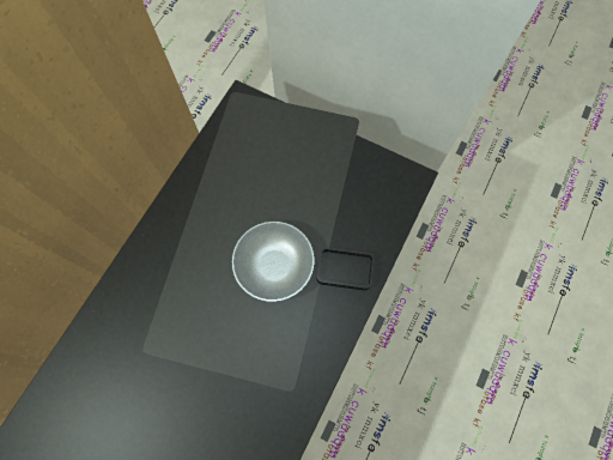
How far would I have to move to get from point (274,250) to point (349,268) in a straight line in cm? About 15.3 cm
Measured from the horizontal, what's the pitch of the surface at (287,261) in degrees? About 2°
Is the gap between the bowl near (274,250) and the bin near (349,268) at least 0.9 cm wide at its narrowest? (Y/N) Y
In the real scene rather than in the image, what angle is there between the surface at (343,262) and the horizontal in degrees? About 0°
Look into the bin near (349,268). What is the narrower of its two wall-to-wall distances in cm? About 6.2 cm
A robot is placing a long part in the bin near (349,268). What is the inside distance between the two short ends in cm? About 9.8 cm
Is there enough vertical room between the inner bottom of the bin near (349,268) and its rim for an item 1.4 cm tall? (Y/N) Y
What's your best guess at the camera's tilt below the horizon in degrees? About 72°
